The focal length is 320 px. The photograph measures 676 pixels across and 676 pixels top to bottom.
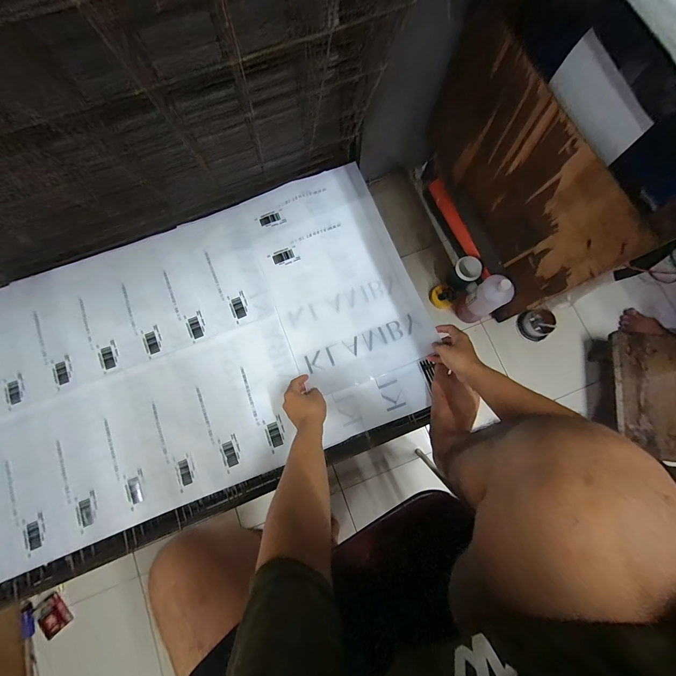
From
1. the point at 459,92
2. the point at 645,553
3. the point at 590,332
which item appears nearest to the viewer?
the point at 645,553

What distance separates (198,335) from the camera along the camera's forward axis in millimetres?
687

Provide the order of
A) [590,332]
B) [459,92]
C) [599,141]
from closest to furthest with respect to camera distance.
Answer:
[599,141] → [459,92] → [590,332]

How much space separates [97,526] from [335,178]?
2.913ft

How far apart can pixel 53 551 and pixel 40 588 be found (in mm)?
133

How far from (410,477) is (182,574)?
678 millimetres

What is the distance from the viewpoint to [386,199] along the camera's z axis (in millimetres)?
1127

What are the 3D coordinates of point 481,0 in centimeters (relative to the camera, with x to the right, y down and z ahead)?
(28.1, -66.0, 61.7)

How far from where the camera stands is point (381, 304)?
2.278 feet

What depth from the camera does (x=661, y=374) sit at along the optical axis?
0.910m

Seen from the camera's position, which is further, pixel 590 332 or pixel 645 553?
pixel 590 332

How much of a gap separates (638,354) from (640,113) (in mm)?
700

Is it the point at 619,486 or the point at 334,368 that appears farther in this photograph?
the point at 334,368

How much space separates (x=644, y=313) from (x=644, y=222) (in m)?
0.729

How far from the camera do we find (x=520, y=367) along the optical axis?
100.3 cm

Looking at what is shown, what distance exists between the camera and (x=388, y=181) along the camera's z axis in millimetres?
1102

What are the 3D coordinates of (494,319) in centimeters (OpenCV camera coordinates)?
(50.6, -5.8, 101.8)

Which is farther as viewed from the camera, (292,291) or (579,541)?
(292,291)

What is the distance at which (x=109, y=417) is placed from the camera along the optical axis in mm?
649

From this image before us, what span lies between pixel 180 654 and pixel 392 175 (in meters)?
1.240

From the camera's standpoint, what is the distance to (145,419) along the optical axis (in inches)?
25.35

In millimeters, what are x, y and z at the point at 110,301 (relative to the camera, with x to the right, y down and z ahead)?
(-506, -81, 703)

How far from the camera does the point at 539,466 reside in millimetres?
231
